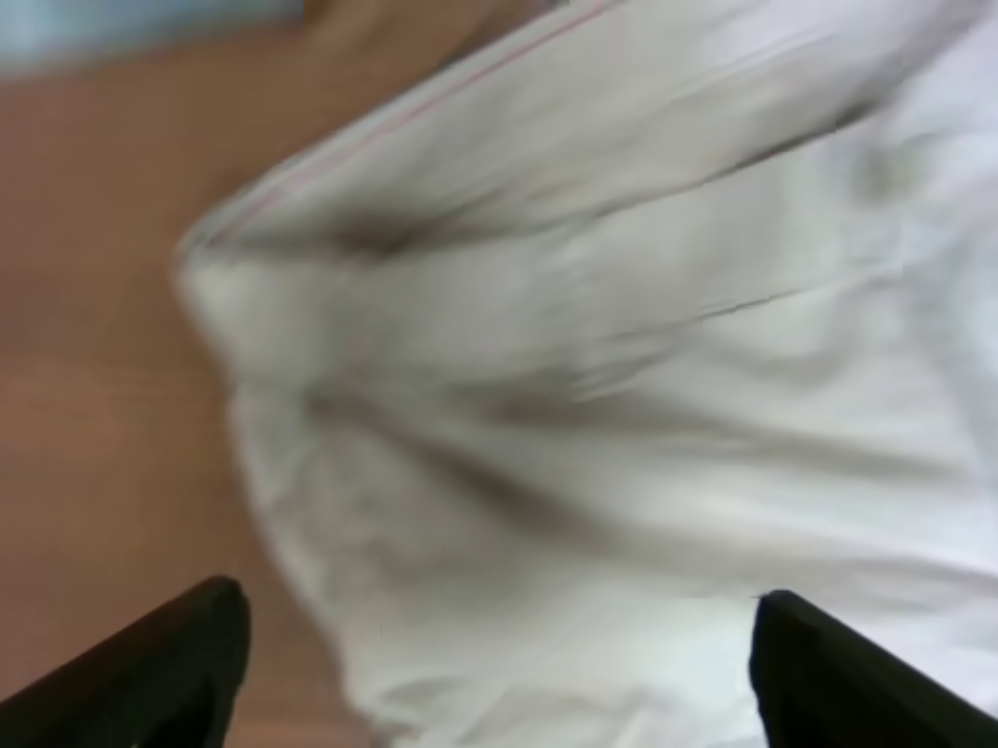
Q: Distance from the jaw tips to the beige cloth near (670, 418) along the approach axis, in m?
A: 0.138
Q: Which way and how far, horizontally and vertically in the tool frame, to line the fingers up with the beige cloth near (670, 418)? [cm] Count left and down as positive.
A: -5.9, 4.7
